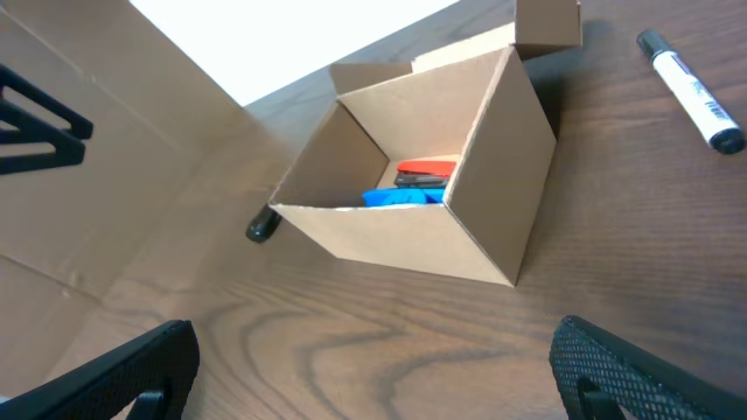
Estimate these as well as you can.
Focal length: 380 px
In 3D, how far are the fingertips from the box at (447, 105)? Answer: That's about 10.6 inches.
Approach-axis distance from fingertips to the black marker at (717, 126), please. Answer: 6.1 inches along the approach axis.
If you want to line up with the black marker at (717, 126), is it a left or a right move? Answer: The black marker at (717, 126)? right.
